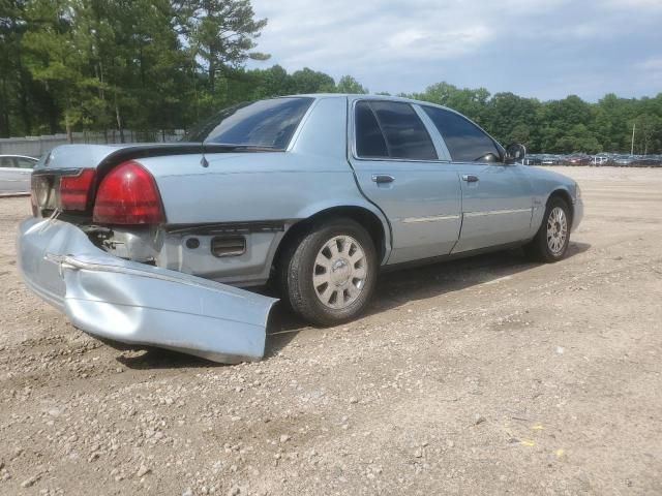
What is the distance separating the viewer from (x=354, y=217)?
3.89 m

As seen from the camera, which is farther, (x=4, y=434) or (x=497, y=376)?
(x=497, y=376)

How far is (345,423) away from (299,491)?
1.65 ft

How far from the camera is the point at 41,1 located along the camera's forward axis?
29906mm

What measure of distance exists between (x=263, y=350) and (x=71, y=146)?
167cm

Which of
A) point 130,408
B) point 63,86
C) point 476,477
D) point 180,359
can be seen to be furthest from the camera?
point 63,86

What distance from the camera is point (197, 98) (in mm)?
34031

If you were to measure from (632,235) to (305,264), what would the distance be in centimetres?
609

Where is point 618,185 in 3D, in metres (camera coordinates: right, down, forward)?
(11.61, -2.53, 22.84)

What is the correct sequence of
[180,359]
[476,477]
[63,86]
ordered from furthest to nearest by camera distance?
[63,86] → [180,359] → [476,477]

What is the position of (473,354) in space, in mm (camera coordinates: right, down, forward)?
(803, 605, 3189)

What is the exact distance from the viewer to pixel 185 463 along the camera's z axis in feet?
6.98

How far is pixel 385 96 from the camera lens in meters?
4.45

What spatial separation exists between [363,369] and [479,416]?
2.33 feet

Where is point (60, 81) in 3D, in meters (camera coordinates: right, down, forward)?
(-13.70, -8.46, 28.59)

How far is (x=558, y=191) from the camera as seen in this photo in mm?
5875

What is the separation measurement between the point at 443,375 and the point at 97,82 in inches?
1133

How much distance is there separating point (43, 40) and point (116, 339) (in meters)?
30.1

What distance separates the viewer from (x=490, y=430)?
237cm

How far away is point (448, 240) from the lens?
4496mm

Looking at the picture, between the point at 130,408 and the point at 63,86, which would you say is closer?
the point at 130,408

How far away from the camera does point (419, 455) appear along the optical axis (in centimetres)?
219

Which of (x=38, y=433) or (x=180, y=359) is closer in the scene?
(x=38, y=433)
